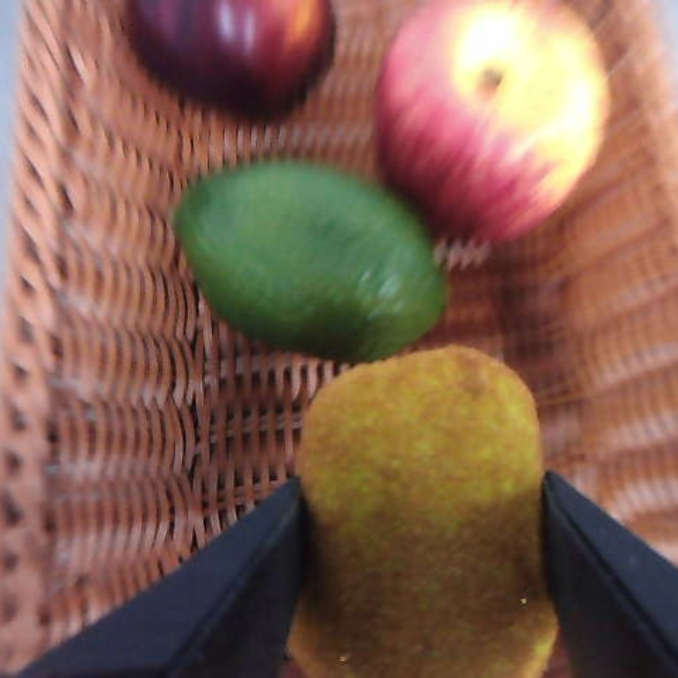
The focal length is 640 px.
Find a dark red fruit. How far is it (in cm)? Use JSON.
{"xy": [232, 43], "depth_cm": 19.7}
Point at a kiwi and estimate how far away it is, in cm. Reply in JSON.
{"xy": [423, 509], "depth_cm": 10.7}
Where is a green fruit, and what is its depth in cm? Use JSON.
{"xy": [311, 257], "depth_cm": 17.7}
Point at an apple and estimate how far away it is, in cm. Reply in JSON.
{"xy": [493, 110], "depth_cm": 18.0}
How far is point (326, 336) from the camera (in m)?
0.183
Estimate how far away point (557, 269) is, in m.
0.238
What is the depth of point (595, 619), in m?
0.092
